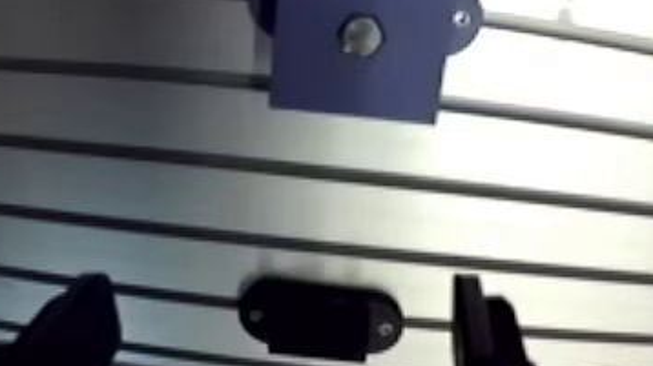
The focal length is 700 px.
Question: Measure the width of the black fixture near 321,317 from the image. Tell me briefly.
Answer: The width of the black fixture near 321,317 is 4.7 centimeters.

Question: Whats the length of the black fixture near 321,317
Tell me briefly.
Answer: The real-world length of the black fixture near 321,317 comes to approximately 10.5 centimeters.

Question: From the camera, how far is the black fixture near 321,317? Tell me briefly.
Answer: The range from the camera to the black fixture near 321,317 is 42.9 centimeters.

